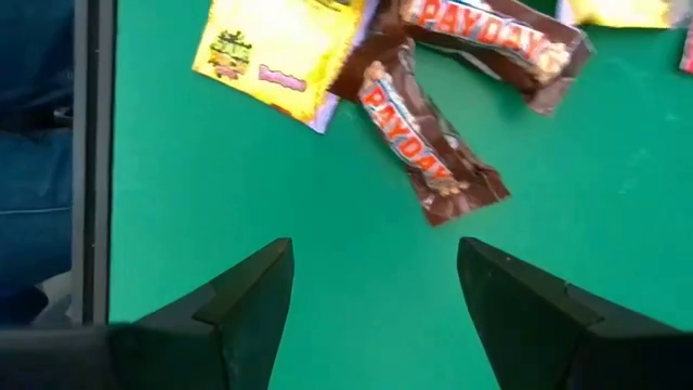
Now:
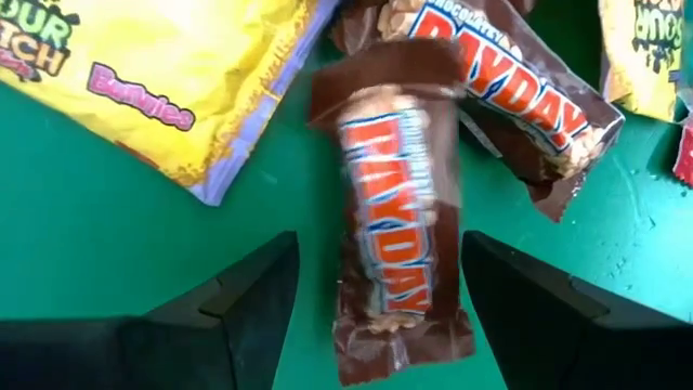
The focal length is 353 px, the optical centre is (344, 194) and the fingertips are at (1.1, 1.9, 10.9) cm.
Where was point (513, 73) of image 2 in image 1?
[485, 20]
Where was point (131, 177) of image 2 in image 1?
[279, 123]
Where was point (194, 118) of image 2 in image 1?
[306, 84]
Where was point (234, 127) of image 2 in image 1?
[327, 87]
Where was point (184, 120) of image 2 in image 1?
[301, 86]
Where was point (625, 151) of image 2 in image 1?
[631, 58]
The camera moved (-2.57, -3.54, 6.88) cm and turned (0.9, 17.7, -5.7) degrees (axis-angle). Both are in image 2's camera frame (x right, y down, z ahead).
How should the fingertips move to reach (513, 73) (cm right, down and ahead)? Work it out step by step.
Same point in image 1: (485, 20)
Lens distortion: small
Without the rotation = (485, 20) rotated by (-0.9, -17.7, 5.7) degrees = (383, 48)
Shift in x = 383 - 513 = -130 px
Pixels from centre = 383 - 344 = 39 px
Depth = (focal length * move right - pixels from centre * move ahead) / shift = (353 * (-2.57) - 39 * 6.88) / (-130) = (-907.21 - 268.32) / (-130) = -1175.53 / (-130) = 9.0 cm
Right of the camera = (x - centre x) * depth / focal length = (513 - 344) * 9.0 / 353 = 4.3 cm
Down from the camera = (y - centre y) * depth / focal length = (73 - 194) * 9.0 / 353 = -3.1 cm
From the fingertips = (right, down, depth) - fingertips = (4.3, -3.1, 9.0) - (1.1, 1.9, 10.9) = (3.2, -5.0, -1.9) cm
Would closing now pinch that exact spot? no
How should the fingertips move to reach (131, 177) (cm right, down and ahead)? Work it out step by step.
Same point in image 1: (279, 123)
Lens distortion: small
Without the rotation = (279, 123) rotated by (-0.9, -17.7, 5.7) degrees = (164, 109)
Shift in y = 109 - 177 = -68 px
Pixels from centre = 109 - 194 = -85 px
Depth = (focal length * move down - pixels from centre * move ahead) / shift = (353 * (-3.54) - (-85) * 6.88) / (-68) = (-1249.62 - (-584.8)) / (-68) = -664.82 / (-68) = 9.8 cm
Right of the camera = (x - centre x) * depth / focal length = (131 - 344) * 9.8 / 353 = -5.9 cm
Down from the camera = (y - centre y) * depth / focal length = (177 - 194) * 9.8 / 353 = -0.5 cm
From the fingertips = (right, down, depth) - fingertips = (-5.9, -0.5, 9.8) - (1.1, 1.9, 10.9) = (-7.0, -2.4, -1.1) cm
Would closing now pinch that exact spot? no
